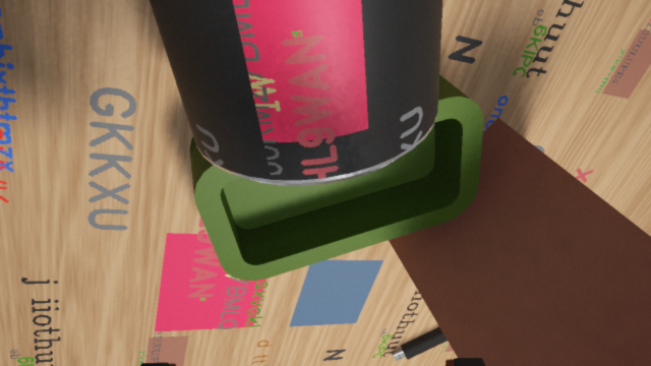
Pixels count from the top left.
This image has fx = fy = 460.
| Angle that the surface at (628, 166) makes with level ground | 0 deg |
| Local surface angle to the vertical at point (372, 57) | 77 deg |
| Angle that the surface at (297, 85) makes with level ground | 17 deg |
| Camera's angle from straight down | 39 deg |
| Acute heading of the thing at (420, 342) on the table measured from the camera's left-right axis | 19 deg |
